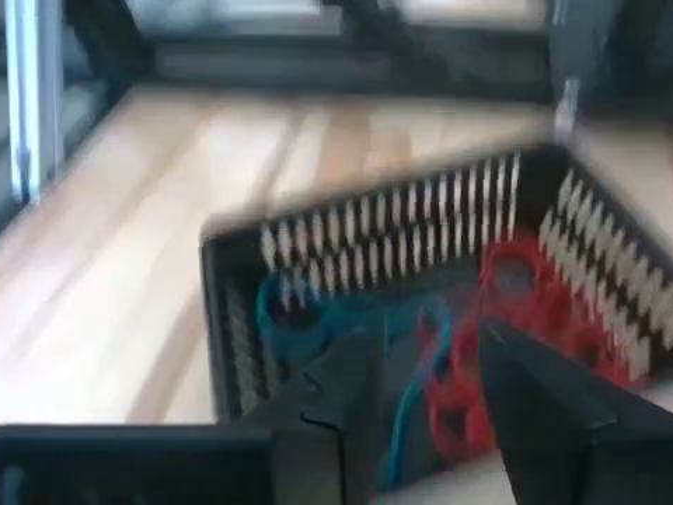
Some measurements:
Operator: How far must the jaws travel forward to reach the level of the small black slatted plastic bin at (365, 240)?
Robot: 9.4 cm.
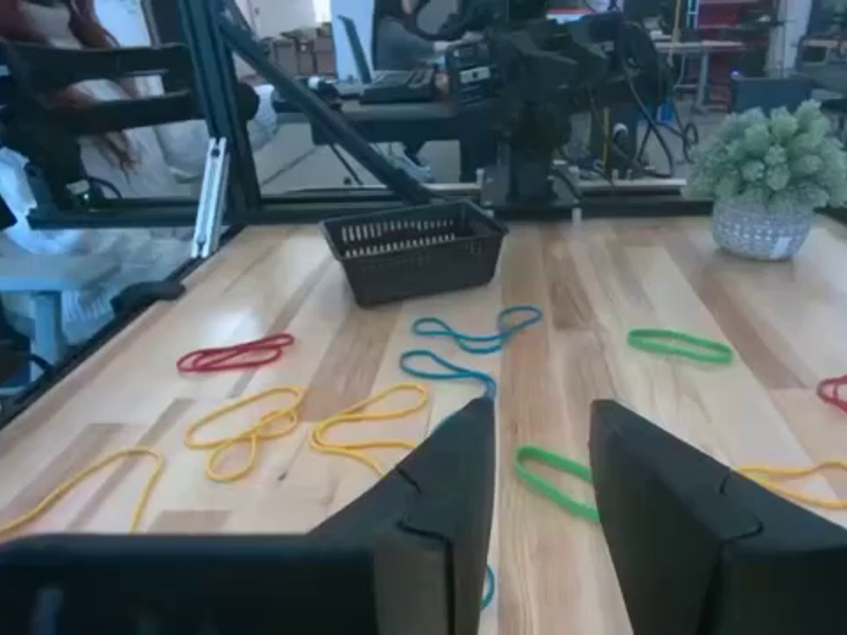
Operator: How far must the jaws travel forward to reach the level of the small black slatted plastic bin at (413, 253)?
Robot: 38.6 cm.
